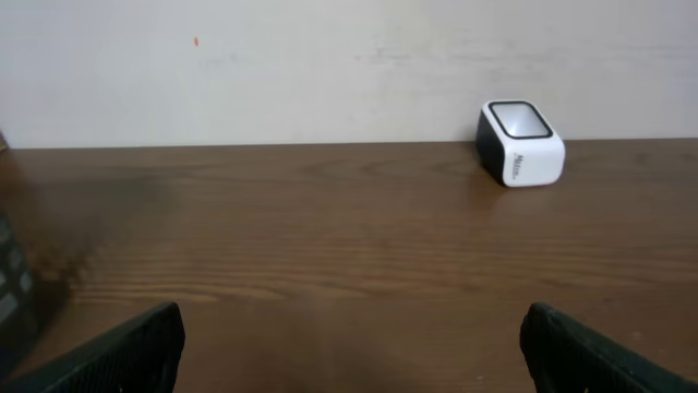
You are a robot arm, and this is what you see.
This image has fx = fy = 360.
<question>whats closer to the camera point x=348, y=281 or point x=615, y=214
Tell me briefly.</question>
<answer>Weighing point x=348, y=281 against point x=615, y=214 for camera distance, the nearer is point x=348, y=281.</answer>
<question>Tell me how far into the scene point x=247, y=297 sits, measured from the camera. (in cm) Tell me briefly.</question>
<answer>Point x=247, y=297 lies at roughly 31.8 cm from the camera.</answer>
<question>Tell me how far into the scene point x=111, y=269 sits, measured from the camera. (in cm) Tell me briefly.</question>
<answer>Measured from the camera, point x=111, y=269 is 34.7 cm away.</answer>
